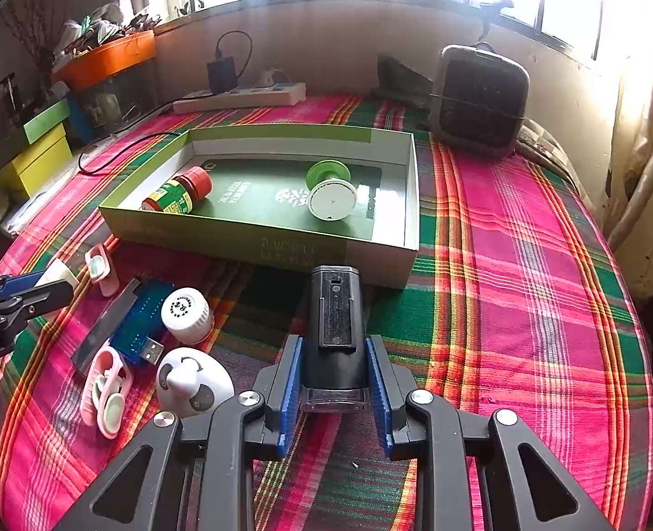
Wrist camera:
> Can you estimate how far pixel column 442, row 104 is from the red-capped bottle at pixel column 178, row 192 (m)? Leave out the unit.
0.295
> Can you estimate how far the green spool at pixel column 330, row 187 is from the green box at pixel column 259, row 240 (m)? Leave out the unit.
0.059
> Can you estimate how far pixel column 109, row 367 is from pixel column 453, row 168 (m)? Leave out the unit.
0.337
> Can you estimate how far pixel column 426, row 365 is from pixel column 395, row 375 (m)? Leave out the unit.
0.056
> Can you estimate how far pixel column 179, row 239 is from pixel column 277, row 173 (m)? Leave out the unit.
0.113
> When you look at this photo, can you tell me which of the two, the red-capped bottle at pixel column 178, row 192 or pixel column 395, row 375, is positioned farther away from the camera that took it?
red-capped bottle at pixel column 178, row 192
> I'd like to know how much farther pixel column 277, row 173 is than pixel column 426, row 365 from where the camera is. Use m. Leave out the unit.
0.116
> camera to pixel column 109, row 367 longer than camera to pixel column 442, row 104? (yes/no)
no
